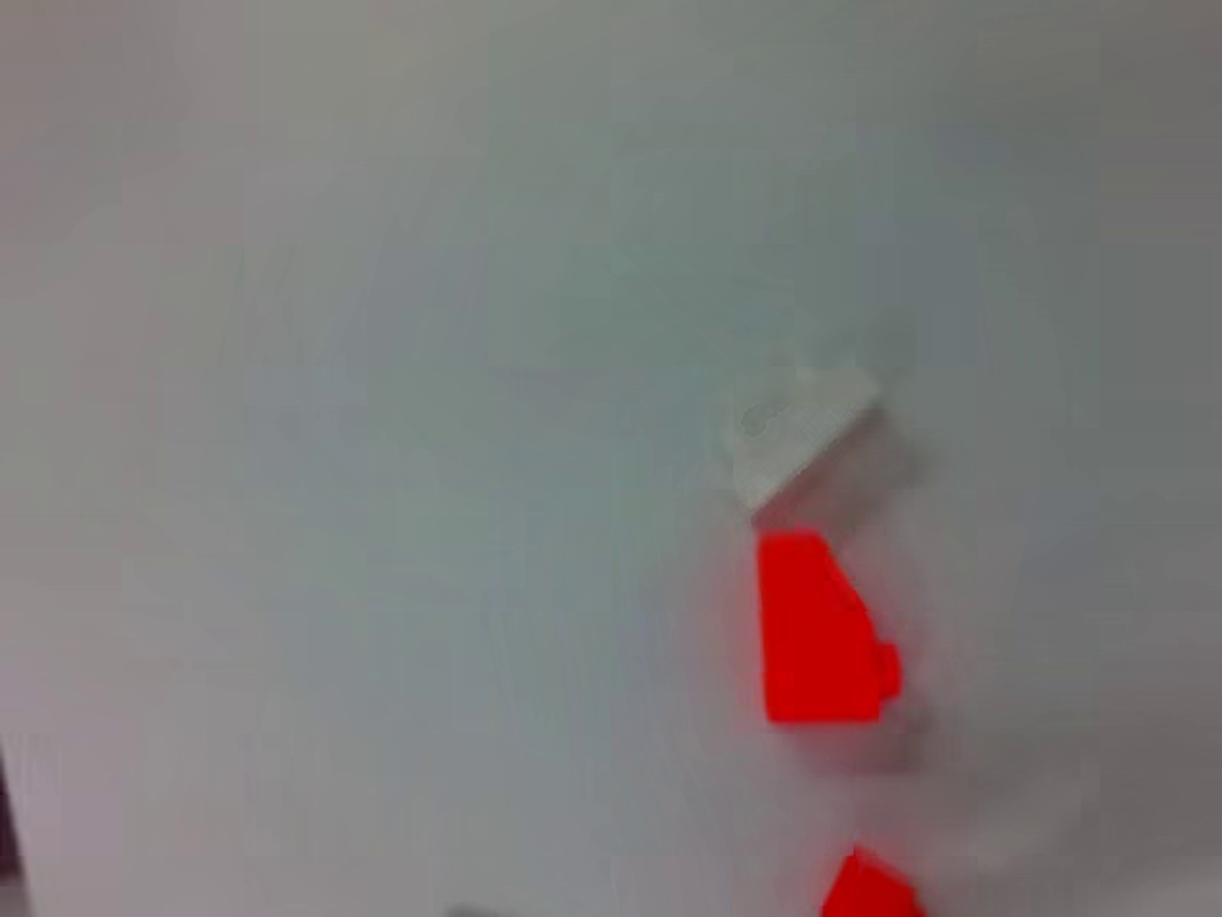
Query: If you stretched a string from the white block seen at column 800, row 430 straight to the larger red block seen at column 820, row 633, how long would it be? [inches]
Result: Close to 1.4 inches.
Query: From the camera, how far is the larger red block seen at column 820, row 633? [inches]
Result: 8.1 inches or so.
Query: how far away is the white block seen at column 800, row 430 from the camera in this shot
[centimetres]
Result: Depth: 21.1 centimetres.
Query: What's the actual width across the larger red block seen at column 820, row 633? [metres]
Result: I'd say 0.020 metres.
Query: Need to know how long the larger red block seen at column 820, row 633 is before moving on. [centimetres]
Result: About 3.2 centimetres.
